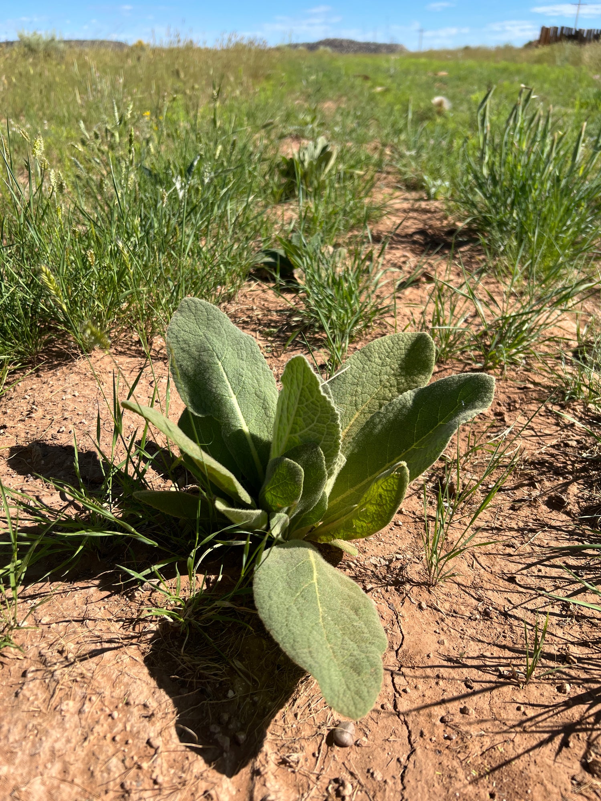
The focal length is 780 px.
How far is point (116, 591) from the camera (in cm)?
72.9
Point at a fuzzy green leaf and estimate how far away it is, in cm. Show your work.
Pixel: (322, 624)
Edge pixels: (272, 548), (373, 703)
Size in pixels = sqrt((373 - 272)**2 + (703 - 548)**2) = 185 px
True size ~ 15.1 cm
Distance from the camera = focal length * true size / size in pixels = 780 * 15.1 / 185 = 63.7 cm
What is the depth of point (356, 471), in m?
0.777
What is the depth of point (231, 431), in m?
0.782
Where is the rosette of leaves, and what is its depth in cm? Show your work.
Pixel: (309, 474)
Edge pixels: (216, 307), (357, 717)
Size in pixels = sqrt((357 - 216)**2 + (717 - 307)**2) = 434 px
True size ~ 41.3 cm
Distance from the camera = focal length * true size / size in pixels = 780 * 41.3 / 434 = 74.2 cm
